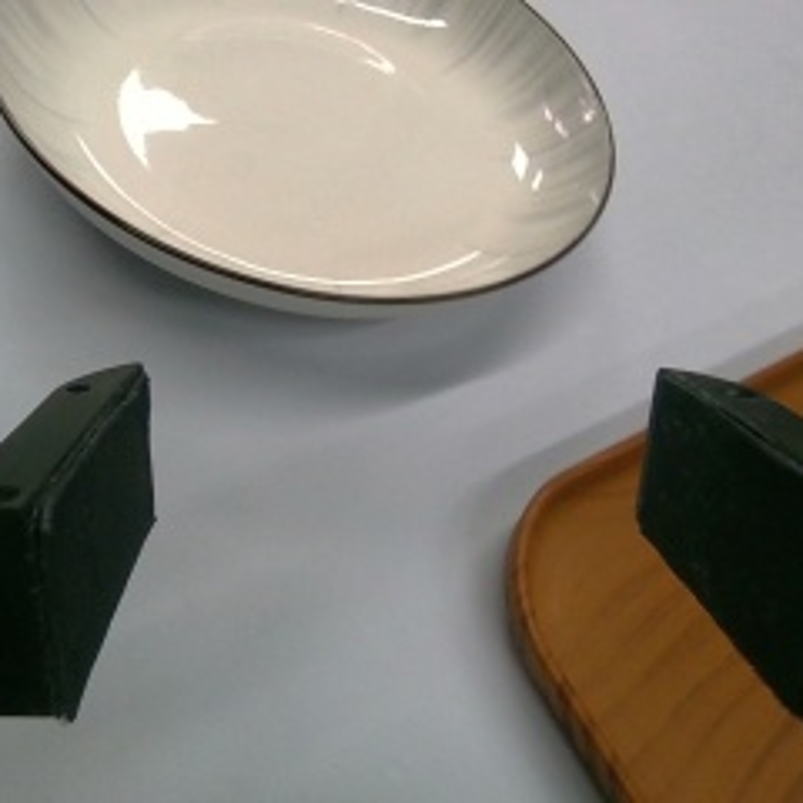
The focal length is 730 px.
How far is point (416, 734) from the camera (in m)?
0.15
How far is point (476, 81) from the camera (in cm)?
25.1
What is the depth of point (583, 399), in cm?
20.2
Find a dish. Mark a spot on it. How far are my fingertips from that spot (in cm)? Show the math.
Where the fingertips would meet: pixel (389, 414), depth ≈ 11.2 cm
Dish: pixel (296, 142), depth ≈ 22.8 cm
Ahead = object depth − fingertip depth = 22.8 − 11.2 = 11.6 cm
Right of the fingertips ≈ -1.9 cm
Down from the fingertips ≈ -8.4 cm
Distance = √(ahead² + right² + down²) = √(11.6² + (-1.9)² + (-8.4)²) = 14.4 cm
